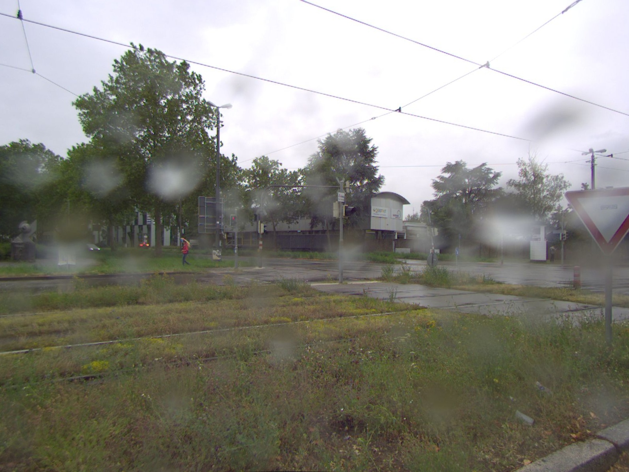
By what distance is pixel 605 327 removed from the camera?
611 cm

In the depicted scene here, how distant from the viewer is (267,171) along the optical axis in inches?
2298

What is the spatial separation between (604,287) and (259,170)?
52.7 metres

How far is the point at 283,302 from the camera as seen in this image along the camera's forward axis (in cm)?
916

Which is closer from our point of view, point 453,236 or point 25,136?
point 453,236

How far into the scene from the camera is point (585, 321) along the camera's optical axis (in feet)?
21.8

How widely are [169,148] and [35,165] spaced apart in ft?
161

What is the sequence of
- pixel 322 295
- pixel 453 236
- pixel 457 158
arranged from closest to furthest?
pixel 322 295, pixel 453 236, pixel 457 158

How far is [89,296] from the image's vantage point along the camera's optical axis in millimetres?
8657

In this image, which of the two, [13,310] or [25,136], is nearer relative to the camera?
[13,310]

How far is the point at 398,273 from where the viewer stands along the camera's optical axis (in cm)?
1553

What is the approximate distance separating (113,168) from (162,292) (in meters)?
27.5

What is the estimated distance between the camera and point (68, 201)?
122ft

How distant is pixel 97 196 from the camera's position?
31855mm

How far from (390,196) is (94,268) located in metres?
52.9

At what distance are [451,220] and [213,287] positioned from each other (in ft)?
149

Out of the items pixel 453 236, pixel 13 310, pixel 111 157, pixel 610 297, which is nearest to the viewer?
pixel 13 310

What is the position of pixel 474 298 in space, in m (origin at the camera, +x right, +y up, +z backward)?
(4.24, -1.60, -10.54)

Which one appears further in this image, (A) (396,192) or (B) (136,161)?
(A) (396,192)

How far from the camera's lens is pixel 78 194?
33.3 m

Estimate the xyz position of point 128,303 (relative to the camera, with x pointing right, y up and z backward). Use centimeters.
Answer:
(-406, -141, -823)

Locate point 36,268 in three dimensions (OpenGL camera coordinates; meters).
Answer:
(-10.77, -1.19, -14.42)

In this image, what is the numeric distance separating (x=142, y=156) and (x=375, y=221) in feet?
123
